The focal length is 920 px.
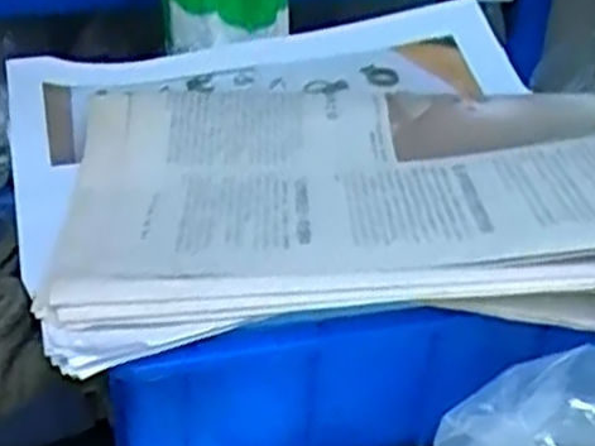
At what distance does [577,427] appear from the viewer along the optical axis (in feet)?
1.174

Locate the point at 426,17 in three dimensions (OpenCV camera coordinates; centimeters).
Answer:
(7.5, -12.1, 55.9)

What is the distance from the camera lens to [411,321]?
38.5cm

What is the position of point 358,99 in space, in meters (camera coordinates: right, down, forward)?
(0.032, -0.067, 0.511)

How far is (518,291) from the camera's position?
14.34 inches

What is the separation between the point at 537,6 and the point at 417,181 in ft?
4.830

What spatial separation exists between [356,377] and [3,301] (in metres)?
0.157

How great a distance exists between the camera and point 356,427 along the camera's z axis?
0.415 meters

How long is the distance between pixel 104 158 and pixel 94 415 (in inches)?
5.00

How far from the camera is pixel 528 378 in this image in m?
0.348

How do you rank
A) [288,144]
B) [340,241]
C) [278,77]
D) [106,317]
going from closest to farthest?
[106,317]
[340,241]
[288,144]
[278,77]

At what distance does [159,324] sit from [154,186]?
10.1 cm

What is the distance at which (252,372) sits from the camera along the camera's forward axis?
36.8 cm

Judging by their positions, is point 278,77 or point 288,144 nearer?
point 288,144

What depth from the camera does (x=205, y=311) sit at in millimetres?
355

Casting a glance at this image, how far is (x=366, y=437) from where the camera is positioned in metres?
0.422

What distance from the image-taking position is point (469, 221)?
15.45 inches

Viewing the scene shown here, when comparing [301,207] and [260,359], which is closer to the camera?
[260,359]

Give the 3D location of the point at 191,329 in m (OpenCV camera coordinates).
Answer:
(-0.041, 0.041, 0.352)

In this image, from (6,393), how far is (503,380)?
0.191 metres

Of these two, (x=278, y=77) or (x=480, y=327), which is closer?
(x=480, y=327)

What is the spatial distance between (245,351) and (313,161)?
13.3 cm

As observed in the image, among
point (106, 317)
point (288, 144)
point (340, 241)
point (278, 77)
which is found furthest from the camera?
point (278, 77)
